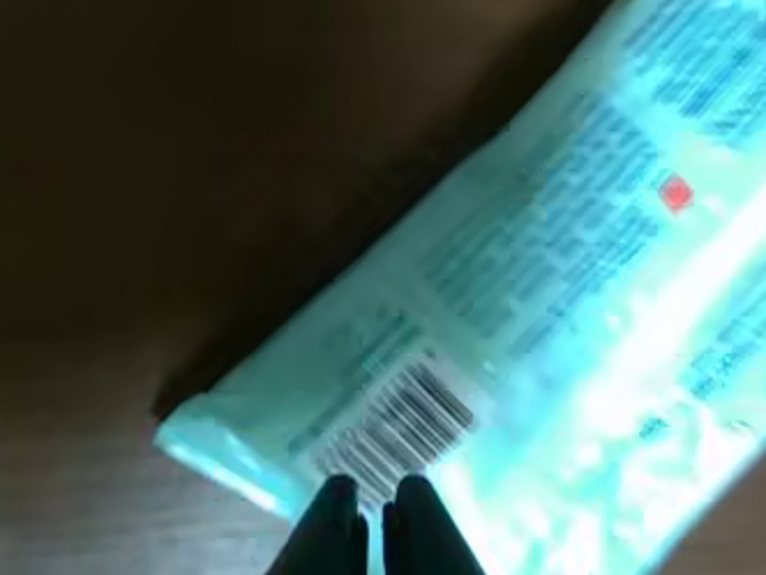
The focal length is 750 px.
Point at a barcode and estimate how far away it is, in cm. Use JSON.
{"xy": [416, 423], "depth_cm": 11.6}
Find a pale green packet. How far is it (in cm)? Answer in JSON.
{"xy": [647, 275], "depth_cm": 11.7}
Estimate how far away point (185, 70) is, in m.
0.12
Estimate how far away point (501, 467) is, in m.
0.12
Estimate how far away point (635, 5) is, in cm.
11.9
